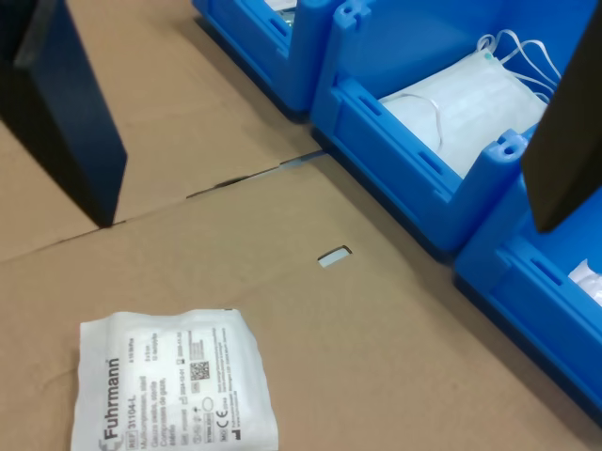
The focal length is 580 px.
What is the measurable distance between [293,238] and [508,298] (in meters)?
0.138

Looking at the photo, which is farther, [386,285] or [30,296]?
[386,285]

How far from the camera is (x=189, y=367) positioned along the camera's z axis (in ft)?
0.864

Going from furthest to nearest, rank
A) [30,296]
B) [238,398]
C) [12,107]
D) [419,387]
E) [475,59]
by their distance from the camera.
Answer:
1. [475,59]
2. [419,387]
3. [30,296]
4. [238,398]
5. [12,107]

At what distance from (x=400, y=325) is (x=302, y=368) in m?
0.074

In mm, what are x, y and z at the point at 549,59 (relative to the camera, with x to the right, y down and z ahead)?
(209, -140, 499)

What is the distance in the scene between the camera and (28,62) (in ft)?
0.262

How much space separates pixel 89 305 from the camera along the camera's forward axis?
0.988 feet

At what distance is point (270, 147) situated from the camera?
1.404ft

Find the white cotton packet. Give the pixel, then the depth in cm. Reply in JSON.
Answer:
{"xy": [176, 384], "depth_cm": 25.7}

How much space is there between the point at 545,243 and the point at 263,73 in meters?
0.246

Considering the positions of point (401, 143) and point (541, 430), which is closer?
point (541, 430)

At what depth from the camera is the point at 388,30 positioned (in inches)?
16.11

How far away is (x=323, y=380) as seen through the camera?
315mm

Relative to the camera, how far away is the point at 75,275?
310 millimetres

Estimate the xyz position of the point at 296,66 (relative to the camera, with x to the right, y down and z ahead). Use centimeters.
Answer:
(-0.5, -11.2, 41.2)

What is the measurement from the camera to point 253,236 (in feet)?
1.201

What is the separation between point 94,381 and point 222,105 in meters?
0.248
